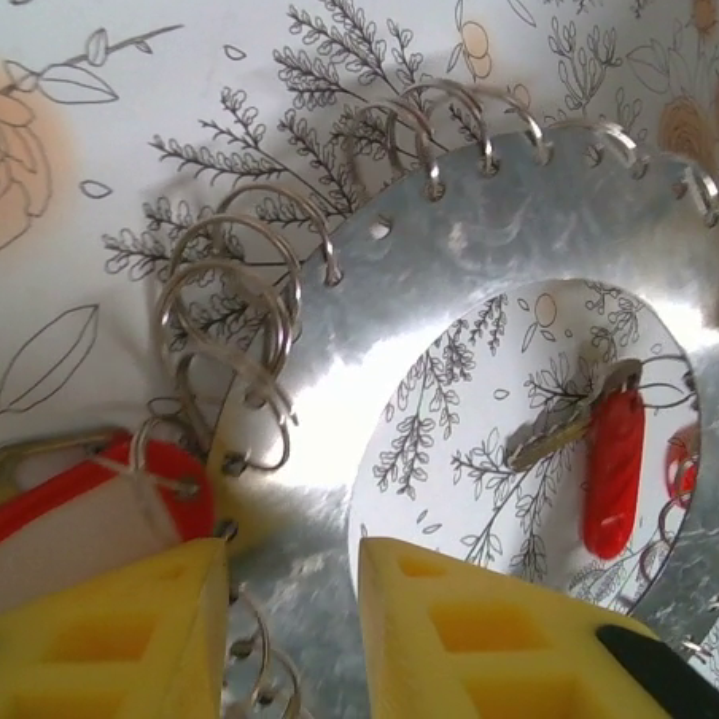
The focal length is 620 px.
[request] From end to end, how long is the red tag at (617, 420)?
[reply] 4.8 centimeters.
[request] distance the key at (624, 373) and the wallpaper at (2, 134)
[reply] 17.3 centimeters.
